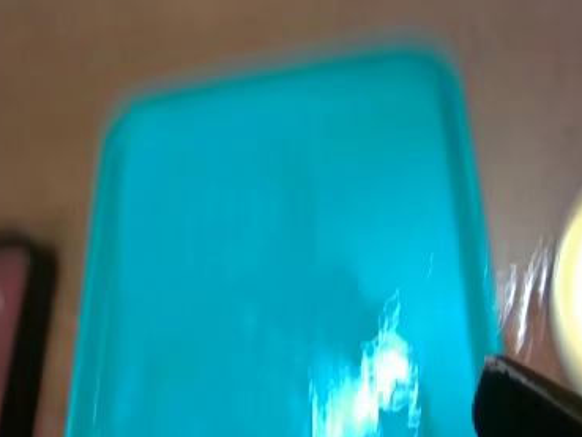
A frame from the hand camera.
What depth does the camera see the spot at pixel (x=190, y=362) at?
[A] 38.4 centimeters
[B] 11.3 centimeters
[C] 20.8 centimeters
[A]

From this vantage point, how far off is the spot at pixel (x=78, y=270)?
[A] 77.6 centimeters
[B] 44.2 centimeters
[B]

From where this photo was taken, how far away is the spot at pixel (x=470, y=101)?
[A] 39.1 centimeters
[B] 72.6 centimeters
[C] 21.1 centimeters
[A]

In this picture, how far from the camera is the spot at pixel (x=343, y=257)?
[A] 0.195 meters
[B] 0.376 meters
[B]

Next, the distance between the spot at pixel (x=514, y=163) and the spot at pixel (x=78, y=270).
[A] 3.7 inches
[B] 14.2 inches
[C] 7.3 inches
[B]

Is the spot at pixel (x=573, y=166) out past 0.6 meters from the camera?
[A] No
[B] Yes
[A]

